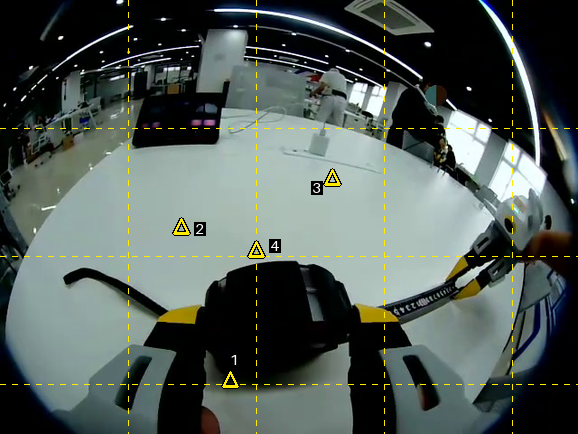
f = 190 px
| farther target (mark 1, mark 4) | mark 4 |
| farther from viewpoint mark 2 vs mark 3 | mark 3 |
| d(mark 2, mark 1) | 169 mm |
